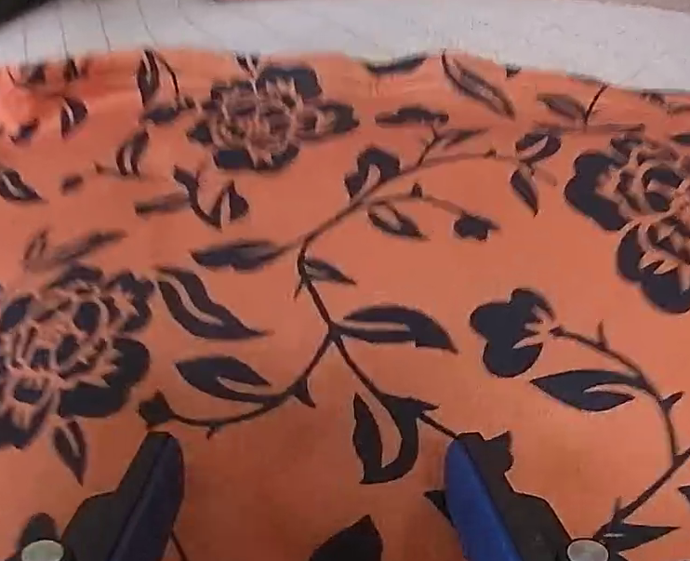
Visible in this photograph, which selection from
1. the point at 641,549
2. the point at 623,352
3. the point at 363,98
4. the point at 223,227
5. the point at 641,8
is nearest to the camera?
the point at 641,549

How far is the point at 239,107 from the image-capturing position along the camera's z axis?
25.2 centimetres

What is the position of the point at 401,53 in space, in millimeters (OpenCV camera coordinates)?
(34, -132, 314)

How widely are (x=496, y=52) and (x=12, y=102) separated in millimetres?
280

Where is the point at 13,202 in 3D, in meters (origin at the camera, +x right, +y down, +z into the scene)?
(-0.149, -0.036, 0.224)

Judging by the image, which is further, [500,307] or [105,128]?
[105,128]

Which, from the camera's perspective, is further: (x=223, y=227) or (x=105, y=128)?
(x=105, y=128)

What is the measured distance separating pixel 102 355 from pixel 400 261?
0.312 feet

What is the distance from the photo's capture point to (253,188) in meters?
0.210

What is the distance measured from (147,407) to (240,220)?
76 mm

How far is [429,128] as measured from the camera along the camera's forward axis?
8.47 inches

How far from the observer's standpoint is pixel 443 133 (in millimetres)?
211

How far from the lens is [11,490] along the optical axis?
13.5cm

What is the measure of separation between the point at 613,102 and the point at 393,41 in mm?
155

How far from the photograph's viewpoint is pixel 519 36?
317 mm

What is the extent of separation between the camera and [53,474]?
0.135m

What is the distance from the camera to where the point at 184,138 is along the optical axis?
240 millimetres

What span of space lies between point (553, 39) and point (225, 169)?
22.4 cm

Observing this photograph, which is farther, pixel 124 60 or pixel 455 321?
pixel 124 60

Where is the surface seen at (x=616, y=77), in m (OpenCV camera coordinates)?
(0.151, -0.111, 0.276)

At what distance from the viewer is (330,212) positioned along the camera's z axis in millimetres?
191

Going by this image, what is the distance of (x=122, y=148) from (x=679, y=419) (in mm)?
239

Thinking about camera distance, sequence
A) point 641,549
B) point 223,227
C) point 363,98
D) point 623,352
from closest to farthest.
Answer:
point 641,549, point 623,352, point 223,227, point 363,98
